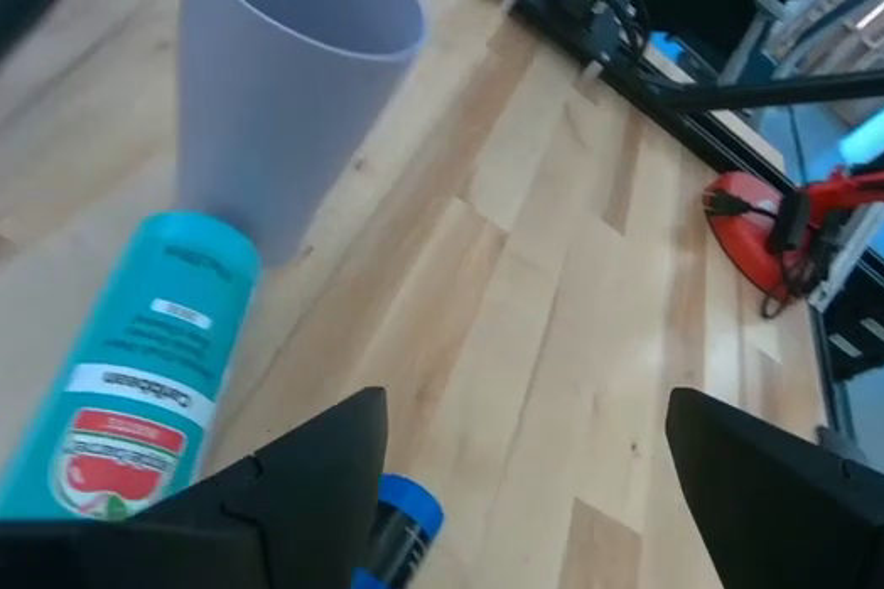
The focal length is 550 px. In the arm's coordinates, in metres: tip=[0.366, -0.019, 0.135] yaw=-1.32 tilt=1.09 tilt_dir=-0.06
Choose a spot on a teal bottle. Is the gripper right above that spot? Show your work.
Teal bottle: at (115, 405)
Spot straight below the gripper: (328, 561)
Gap right in the picture ~ -0.081 m
Gap up in the picture ~ 0.022 m
Picture right, in the arm's axes = (cos(yaw), sin(yaw)) = (cos(-1.32), sin(-1.32)) = (0.248, -0.969)
Picture up, in the arm's axes = (-sin(yaw), cos(yaw)) = (0.969, 0.248)
Move = gap right * picture right + gap up * picture up = -0.081 * (0.248, -0.969) + 0.022 * (0.969, 0.248) = (0.001, 0.084) m
New position = tip + move = (0.366, -0.019) + (0.001, 0.084) = (0.367, 0.065) m
Distance to move = sqrt(0.001**2 + 0.084**2) = 0.084 m
Lined up (within 0.02 m)? 0.084 >= 0.02, so no
